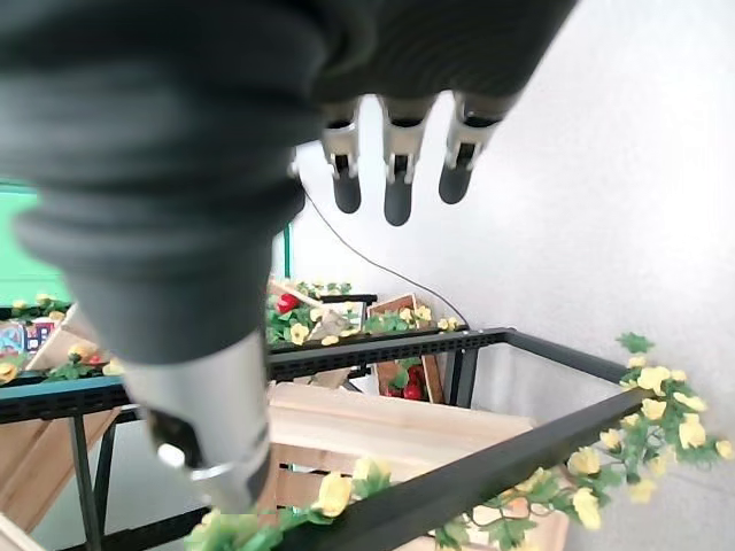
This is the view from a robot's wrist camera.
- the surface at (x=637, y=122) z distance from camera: 27 in
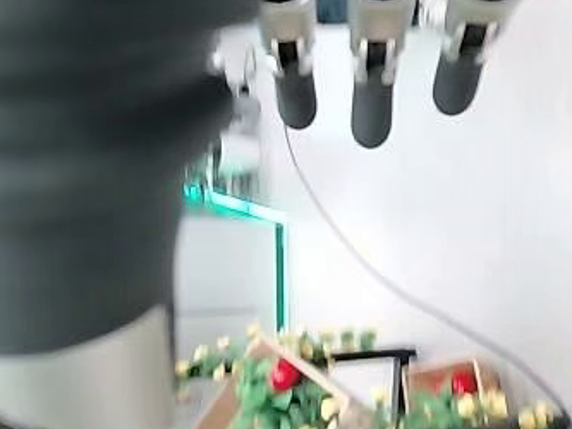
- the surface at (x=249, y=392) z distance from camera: 41 in
